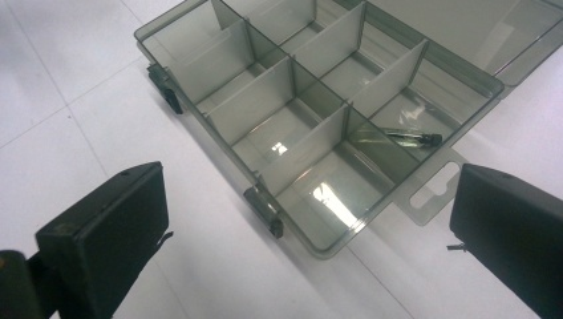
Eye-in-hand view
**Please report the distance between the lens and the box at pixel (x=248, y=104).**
17.8 cm

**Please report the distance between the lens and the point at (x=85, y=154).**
21.2 cm

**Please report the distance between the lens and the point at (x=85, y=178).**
20.4 cm

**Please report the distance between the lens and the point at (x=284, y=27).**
22.4 cm

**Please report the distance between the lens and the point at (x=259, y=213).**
15.0 cm

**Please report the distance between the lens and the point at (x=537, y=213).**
6.4 cm

